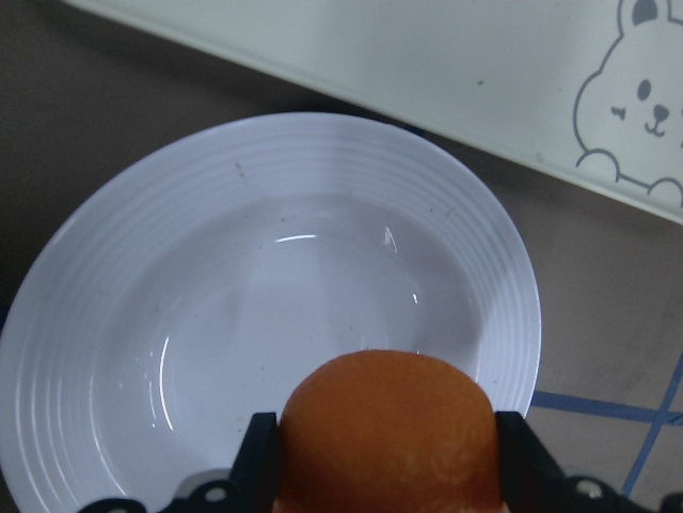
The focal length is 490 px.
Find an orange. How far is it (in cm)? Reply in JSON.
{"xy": [390, 430], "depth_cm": 13.1}
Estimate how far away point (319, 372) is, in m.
0.157
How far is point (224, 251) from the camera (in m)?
0.188
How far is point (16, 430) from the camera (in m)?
0.168
